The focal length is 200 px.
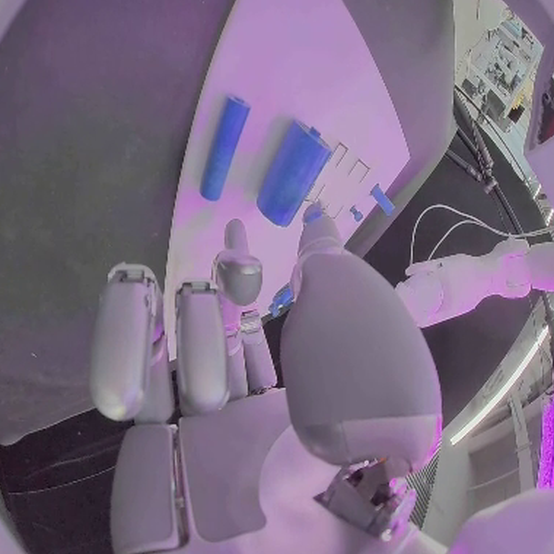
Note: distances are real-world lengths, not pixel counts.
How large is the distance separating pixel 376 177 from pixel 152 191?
29.7cm

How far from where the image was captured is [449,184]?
0.523m

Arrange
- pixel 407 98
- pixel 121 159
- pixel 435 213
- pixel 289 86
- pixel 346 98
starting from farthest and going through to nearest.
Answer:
pixel 435 213 → pixel 407 98 → pixel 346 98 → pixel 289 86 → pixel 121 159

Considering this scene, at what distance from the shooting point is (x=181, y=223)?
12.9 centimetres

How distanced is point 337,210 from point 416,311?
0.259m

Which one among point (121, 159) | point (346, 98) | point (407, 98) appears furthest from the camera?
point (407, 98)

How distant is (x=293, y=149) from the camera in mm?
117

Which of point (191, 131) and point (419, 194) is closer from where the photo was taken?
point (191, 131)

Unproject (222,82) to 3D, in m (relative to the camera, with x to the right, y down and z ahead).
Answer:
(-0.028, -0.079, 0.079)

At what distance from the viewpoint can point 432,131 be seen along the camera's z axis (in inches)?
11.22

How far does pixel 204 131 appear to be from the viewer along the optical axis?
94mm

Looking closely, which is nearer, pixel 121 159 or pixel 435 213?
pixel 121 159

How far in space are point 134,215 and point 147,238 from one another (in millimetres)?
20

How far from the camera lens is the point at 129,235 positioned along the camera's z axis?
108mm

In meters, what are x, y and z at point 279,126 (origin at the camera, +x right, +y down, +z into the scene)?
(0.001, -0.082, 0.118)

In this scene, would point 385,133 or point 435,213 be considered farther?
point 435,213

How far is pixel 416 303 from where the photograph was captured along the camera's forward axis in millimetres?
328

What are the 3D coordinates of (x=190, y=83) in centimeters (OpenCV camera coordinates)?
(-4.3, -7.6, 7.3)

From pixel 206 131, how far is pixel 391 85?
0.185 metres

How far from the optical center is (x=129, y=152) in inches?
3.00

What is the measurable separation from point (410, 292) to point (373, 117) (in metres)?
0.286

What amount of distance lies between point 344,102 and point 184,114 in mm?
124

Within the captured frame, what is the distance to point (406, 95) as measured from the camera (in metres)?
0.164
